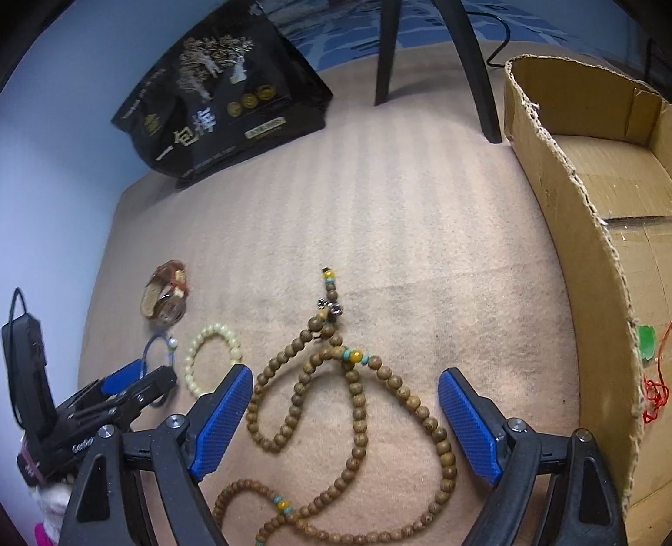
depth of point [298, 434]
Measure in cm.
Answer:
12.4
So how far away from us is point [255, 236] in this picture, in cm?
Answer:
20.0
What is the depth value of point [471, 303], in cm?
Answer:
11.6
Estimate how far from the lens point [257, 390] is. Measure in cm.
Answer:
13.9
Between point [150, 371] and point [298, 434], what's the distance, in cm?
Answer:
17.9
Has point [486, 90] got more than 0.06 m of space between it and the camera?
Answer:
Yes.
